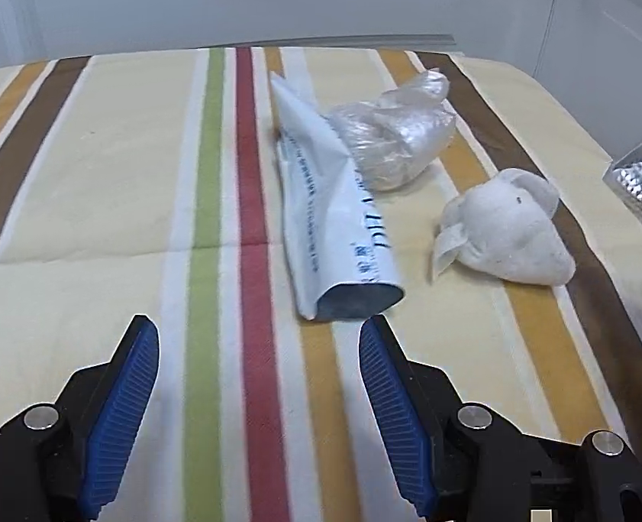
- From where the camera sits, does the spot at [188, 423] lie nearer than the spot at [635, 286]?
- Yes
- Roughly how far is the spot at [635, 286] from the spot at [486, 355] in the actual scene? Roughly is fine. Write numbers in words.
- Ninety-nine millimetres
- What's the as-the-crow-flies distance from the spot at [431, 497] to the spot at [495, 290]? Roughly is fine. Write numbers in words.
- One hundred thirty-two millimetres
- How far does the spot at [495, 290] lie from the point of view of this shot? Roughly is fine. Write numbers in words.
- One hundred eighty-eight millimetres
- Checking: how far is the spot at [275, 400] from my camera right now? Roughly is fine. Write numbers in words.
- One hundred fifty-one millimetres
- distance camera the spot at [431, 497]
Roughly is fine. Write numbers in words.
- Seventy-one millimetres
